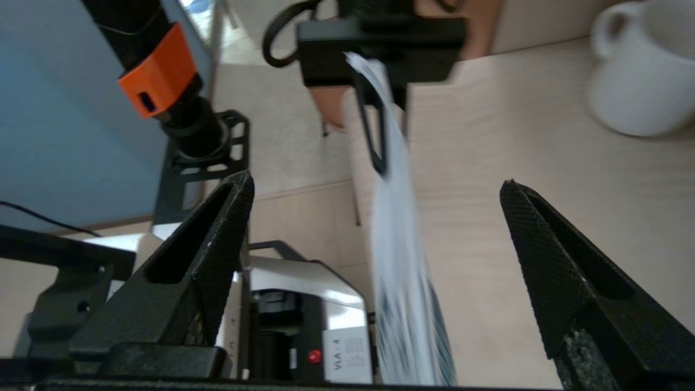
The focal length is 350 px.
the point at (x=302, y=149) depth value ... 139.0 cm
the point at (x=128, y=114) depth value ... 95.6 cm
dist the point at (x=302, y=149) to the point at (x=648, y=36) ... 116.8 cm
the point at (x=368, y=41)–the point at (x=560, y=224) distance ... 16.3 cm
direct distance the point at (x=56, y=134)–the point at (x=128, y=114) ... 17.1 cm
